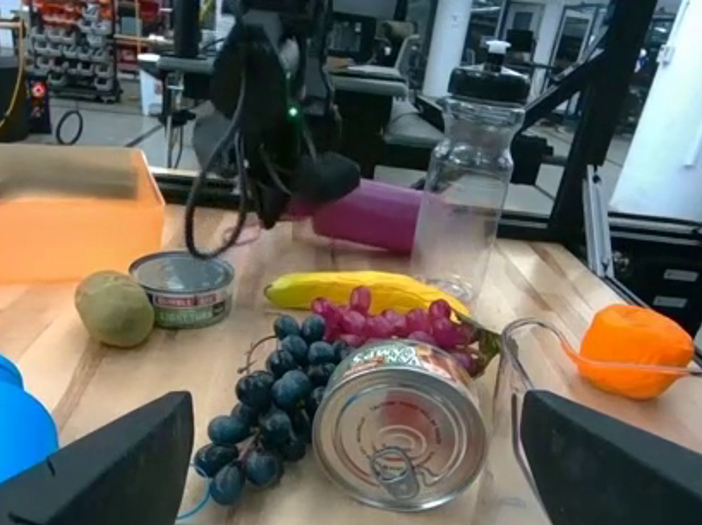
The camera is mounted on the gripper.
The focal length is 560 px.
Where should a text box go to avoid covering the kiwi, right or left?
right
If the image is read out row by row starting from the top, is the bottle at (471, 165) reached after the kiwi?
no
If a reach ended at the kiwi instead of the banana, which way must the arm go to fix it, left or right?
right
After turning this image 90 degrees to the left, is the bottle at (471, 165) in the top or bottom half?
top
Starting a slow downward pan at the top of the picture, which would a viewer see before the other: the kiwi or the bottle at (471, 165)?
the bottle
